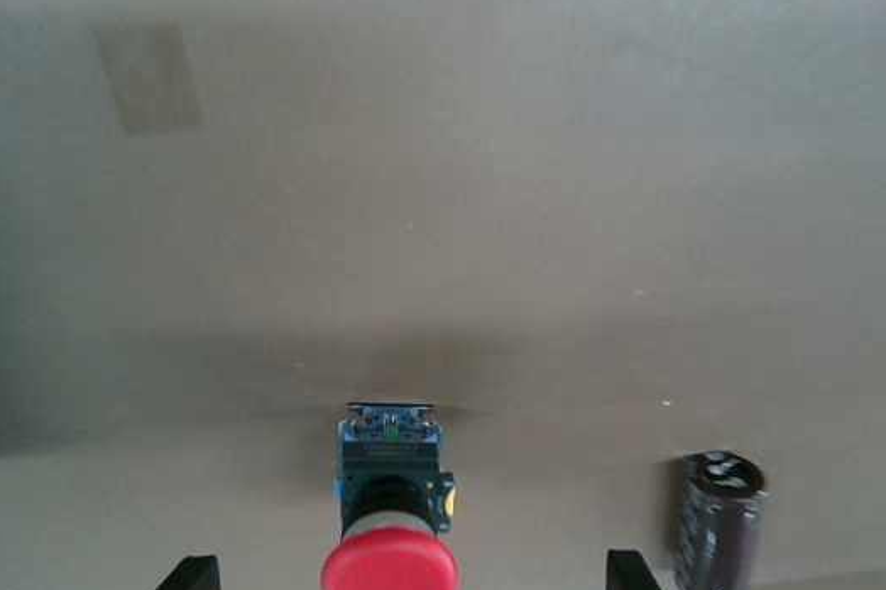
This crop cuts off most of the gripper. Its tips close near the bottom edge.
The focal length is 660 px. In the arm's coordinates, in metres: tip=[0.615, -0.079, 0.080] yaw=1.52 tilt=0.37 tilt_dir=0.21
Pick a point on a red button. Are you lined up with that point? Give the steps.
Red button: at (389, 577)
Going straight down, the gripper lands at: (405, 384)
Error right in the image ≈ -0.008 m
Error up in the image ≈ -0.019 m
Image right, in the arm's axes = (cos(yaw), sin(yaw)) = (cos(1.52), sin(1.52)) = (0.051, 0.999)
Image up, in the arm's axes = (-sin(yaw), cos(yaw)) = (-0.999, 0.051)
Move = error right * image right + error up * image up = -0.008 * (0.051, 0.999) + (-0.019) * (-0.999, 0.051) = (0.019, -0.009) m
New position = tip + move = (0.615, -0.079) + (0.019, -0.009) = (0.634, -0.088) m
Length of the move = sqrt(0.019^2 + (-0.009)^2) = 0.021 m
Lined up (within 0.02 m)? 0.021 >= 0.02, so no
